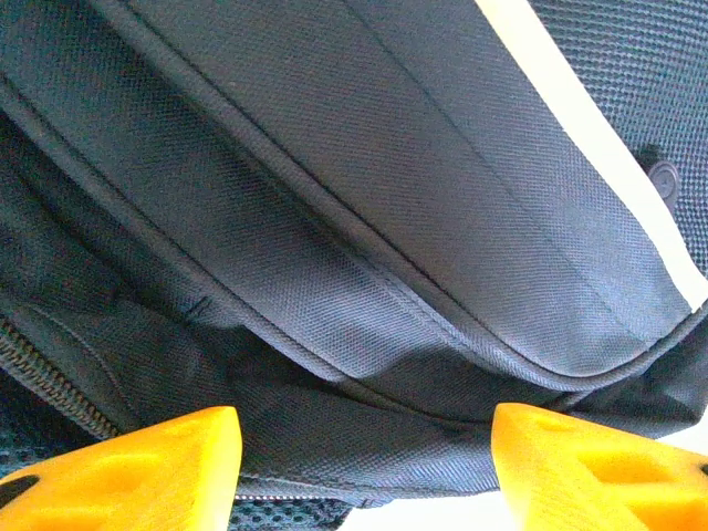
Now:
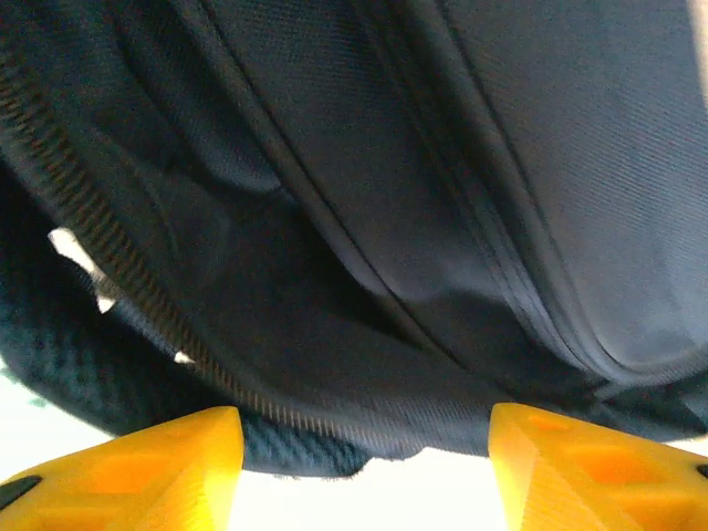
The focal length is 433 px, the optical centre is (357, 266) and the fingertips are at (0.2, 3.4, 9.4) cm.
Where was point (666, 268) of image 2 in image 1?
[590, 281]
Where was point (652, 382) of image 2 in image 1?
[612, 383]
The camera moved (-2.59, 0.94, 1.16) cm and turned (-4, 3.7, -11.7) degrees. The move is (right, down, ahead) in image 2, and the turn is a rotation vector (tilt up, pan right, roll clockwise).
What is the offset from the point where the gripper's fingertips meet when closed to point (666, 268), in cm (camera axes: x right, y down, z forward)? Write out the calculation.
Same point in image 1: (590, 281)
Lens distortion: small
Corrected for the turn = (590, 281) rotated by (4, -3.7, 11.7) degrees = (550, 294)
Shift in x = 550 − 666 = -116 px
Pixels from centre = 550 − 357 = 193 px
Depth = (focal length × move right − pixels from centre × move ahead) / shift = (433 × (-2.59) − 193 × 1.16) / (-116) = (-1121.47 − 223.88) / (-116) = -1345.35 / (-116) = 11.6 cm
Right of the camera = (x − centre x) × depth / focal length = (666 − 357) × 11.6 / 433 = 8.3 cm
Down from the camera = (y − centre y) × depth / focal length = (268 − 266) × 11.6 / 433 = 0.1 cm
Offset = (right, down, depth) − fingertips = (8.3, 0.1, 11.6) − (0.2, 3.4, 9.4) = (8.1, -3.3, 2.2) cm
Between the fingers? no
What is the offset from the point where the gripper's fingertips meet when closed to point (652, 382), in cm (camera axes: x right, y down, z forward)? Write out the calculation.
Same point in image 1: (612, 383)
Lens distortion: small
Corrected for the turn = (612, 383) rotated by (4, -3.7, 11.7) degrees = (547, 392)
Shift in x = 547 − 652 = -105 px
Pixels from centre = 547 − 357 = 190 px
Depth = (focal length × move right − pixels from centre × move ahead) / shift = (433 × (-2.59) − 190 × 1.16) / (-105) = (-1121.47 − 220.4) / (-105) = -1341.87 / (-105) = 12.8 cm
Right of the camera = (x − centre x) × depth / focal length = (652 − 357) × 12.8 / 433 = 8.7 cm
Down from the camera = (y − centre y) × depth / focal length = (382 − 266) × 12.8 / 433 = 3.4 cm
Offset = (right, down, depth) − fingertips = (8.7, 3.4, 12.8) − (0.2, 3.4, 9.4) = (8.5, 0.0, 3.4) cm
Between the fingers? no
